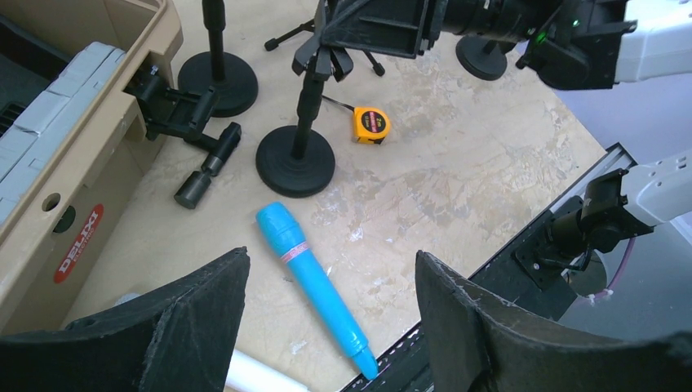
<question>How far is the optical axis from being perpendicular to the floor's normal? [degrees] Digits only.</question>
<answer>62</answer>
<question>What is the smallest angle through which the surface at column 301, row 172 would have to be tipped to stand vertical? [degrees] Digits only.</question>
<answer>83</answer>
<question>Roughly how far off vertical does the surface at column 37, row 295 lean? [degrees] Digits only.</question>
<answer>5</answer>
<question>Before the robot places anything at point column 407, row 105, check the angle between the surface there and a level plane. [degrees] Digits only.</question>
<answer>0</answer>
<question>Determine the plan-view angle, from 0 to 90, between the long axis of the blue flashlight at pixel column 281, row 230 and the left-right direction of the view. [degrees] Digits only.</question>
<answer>56</answer>
